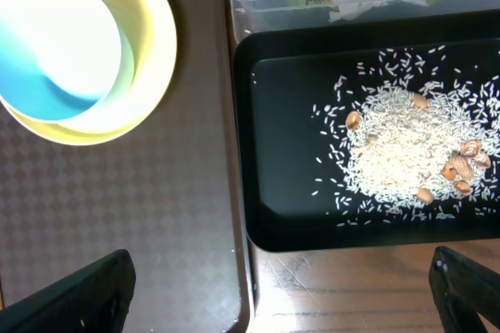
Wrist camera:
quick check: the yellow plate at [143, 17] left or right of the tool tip left
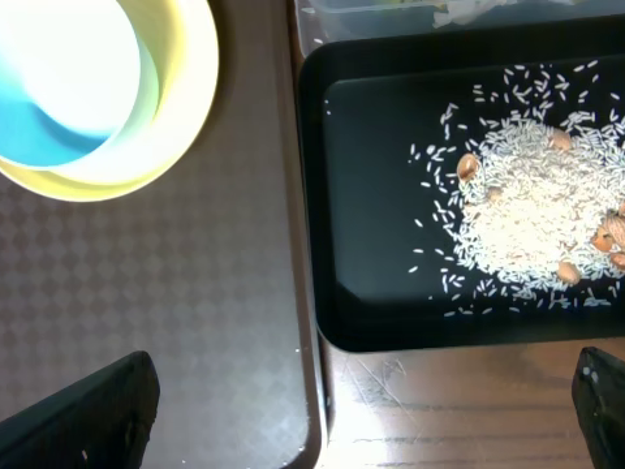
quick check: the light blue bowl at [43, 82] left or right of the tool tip left
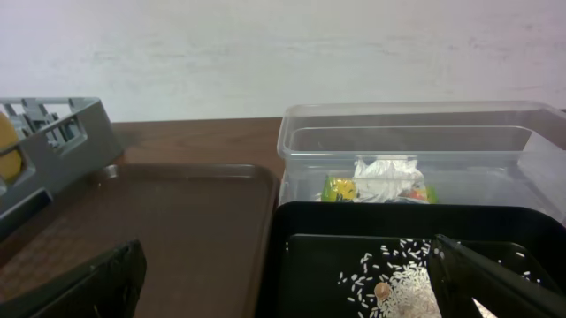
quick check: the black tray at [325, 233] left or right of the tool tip right
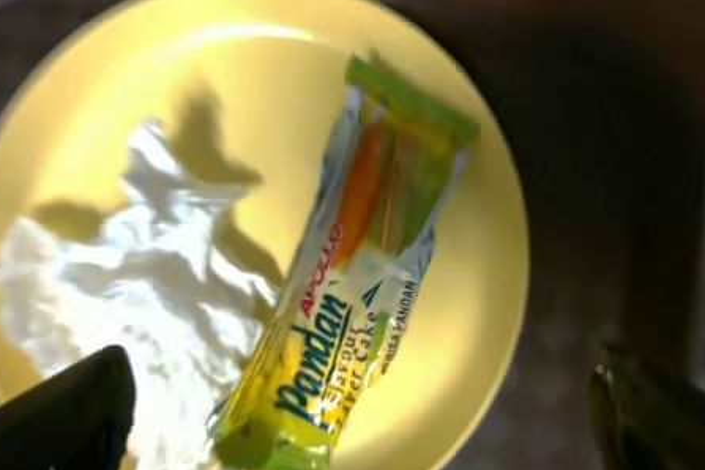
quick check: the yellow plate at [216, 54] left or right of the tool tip left
